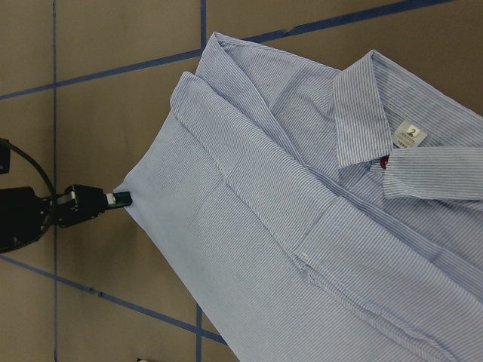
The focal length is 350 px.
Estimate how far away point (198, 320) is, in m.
0.50
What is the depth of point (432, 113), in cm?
32.4
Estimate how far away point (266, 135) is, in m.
0.42
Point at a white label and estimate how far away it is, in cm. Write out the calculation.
Position in the image: (408, 136)
Endpoints: (397, 129), (419, 144)
Size in pixels = sqrt((419 - 397)^2 + (144 - 129)^2) = 27 px
Actual size: about 2.4 cm
Distance from the camera = focal length * actual size / size in pixels = 350 * 2.4 / 27 = 31.1 cm
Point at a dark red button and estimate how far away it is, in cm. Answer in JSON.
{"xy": [385, 158], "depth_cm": 34.5}
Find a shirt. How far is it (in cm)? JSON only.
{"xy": [318, 254], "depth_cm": 37.2}
